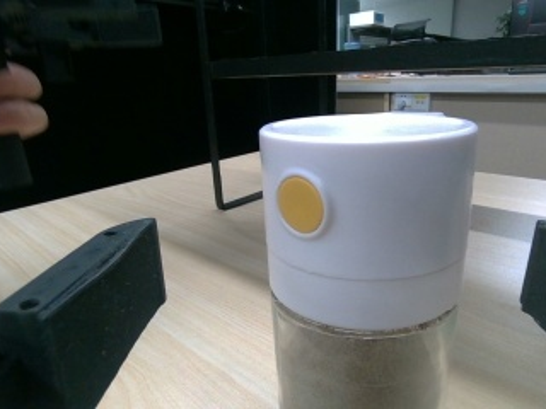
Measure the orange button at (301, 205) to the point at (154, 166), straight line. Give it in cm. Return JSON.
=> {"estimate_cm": 141.4}
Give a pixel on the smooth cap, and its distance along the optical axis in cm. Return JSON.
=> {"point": [367, 218], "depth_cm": 8.3}
